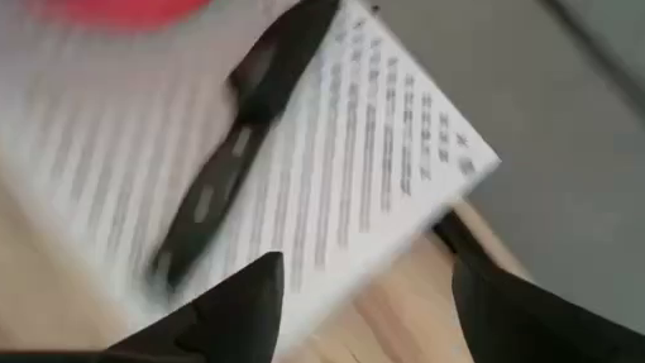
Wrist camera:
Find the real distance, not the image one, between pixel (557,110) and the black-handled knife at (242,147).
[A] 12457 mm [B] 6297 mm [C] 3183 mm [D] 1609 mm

[D] 1609 mm

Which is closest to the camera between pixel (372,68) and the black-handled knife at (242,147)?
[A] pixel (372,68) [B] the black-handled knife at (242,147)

[B] the black-handled knife at (242,147)

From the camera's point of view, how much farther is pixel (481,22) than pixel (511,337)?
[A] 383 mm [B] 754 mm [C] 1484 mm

[C] 1484 mm

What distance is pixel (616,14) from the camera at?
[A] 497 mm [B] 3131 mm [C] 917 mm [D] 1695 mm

[D] 1695 mm

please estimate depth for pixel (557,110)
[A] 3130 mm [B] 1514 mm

[B] 1514 mm

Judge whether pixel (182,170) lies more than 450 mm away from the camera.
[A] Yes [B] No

[B] No

